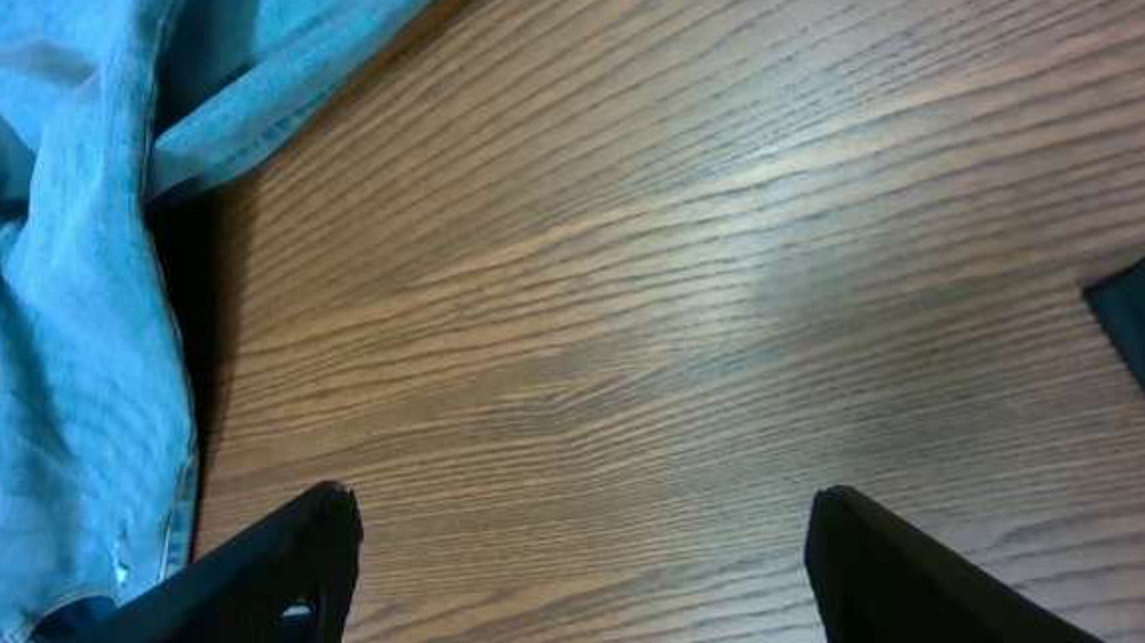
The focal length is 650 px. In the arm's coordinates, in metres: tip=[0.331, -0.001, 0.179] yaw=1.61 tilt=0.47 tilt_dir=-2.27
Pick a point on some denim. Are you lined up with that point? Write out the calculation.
Denim: pixel (154, 42)
Where the gripper would land: (742, 315)
Error right in the picture ≈ -0.264 m
Error up in the picture ≈ 0.119 m
Picture right, in the arm's axes = (cos(yaw), sin(yaw)) = (cos(1.61), sin(1.61)) = (-0.039, 0.999)
Picture up, in the arm's axes = (-sin(yaw), cos(yaw)) = (-0.999, -0.039)
Move = error right × picture right + error up × picture up = -0.264 × (-0.039, 0.999) + 0.119 × (-0.999, -0.039) = (-0.109, -0.268) m
New position = tip + move = (0.331, -0.001) + (-0.109, -0.268) = (0.222, -0.269) m
Length of the move = √((-0.109)² + (-0.268)²) = 0.289 m
Lined up (within 0.02 m)? 0.289 ≥ 0.02, so no
